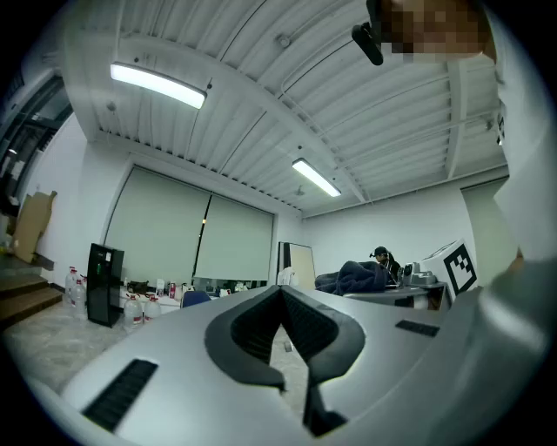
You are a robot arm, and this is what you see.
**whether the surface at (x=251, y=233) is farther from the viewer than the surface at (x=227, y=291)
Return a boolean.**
True

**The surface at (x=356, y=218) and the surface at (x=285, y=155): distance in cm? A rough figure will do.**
~234 cm.

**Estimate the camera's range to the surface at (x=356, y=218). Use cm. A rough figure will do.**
~305 cm.

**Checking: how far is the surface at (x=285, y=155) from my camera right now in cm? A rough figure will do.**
~203 cm.

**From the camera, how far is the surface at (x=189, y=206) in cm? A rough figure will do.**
~238 cm.

